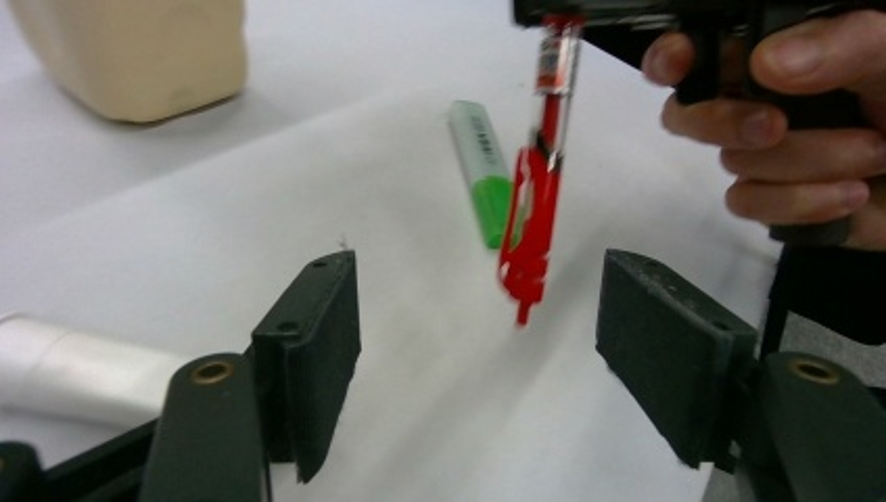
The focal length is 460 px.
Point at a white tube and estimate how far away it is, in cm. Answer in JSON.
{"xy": [78, 375], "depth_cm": 13.0}
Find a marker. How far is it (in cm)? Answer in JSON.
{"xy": [487, 176], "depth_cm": 25.1}
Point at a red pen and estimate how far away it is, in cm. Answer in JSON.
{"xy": [521, 258], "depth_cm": 14.8}
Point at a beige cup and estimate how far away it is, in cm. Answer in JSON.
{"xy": [145, 57], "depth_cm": 20.3}
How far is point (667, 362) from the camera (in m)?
0.078
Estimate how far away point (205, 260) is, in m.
0.190
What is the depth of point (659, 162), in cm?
34.1
